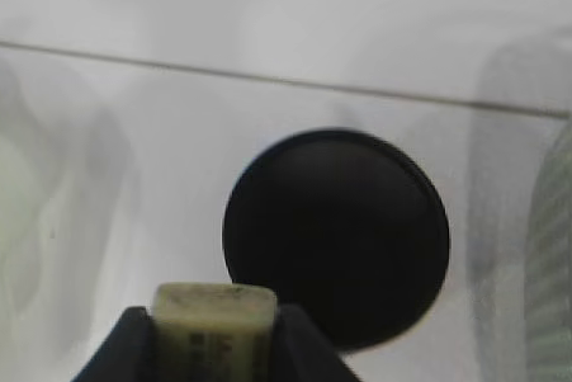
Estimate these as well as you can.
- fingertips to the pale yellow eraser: 1.6 cm
